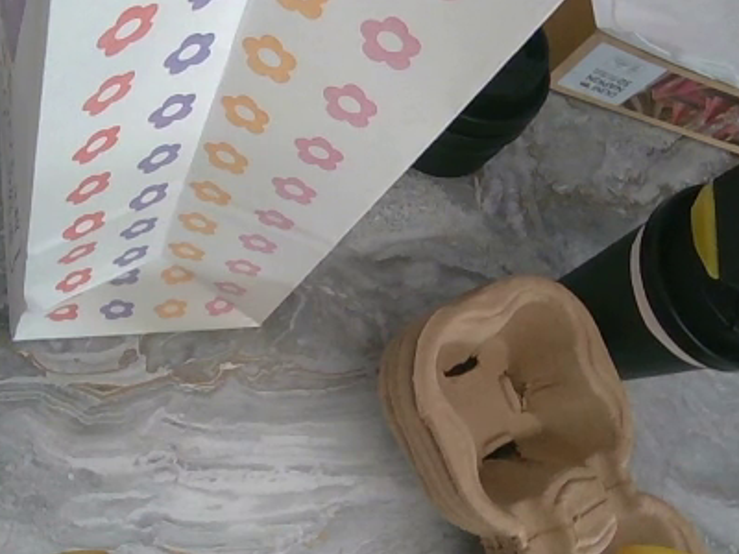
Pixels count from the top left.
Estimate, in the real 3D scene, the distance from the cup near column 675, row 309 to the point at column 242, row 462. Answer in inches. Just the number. 8.0
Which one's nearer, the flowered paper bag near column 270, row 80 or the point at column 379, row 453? flowered paper bag near column 270, row 80
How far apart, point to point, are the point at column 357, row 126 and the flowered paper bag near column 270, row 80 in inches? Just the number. 1.0
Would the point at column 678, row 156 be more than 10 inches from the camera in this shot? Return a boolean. true
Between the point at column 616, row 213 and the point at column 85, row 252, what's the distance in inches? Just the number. 13.6
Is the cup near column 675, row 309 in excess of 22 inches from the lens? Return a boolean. false
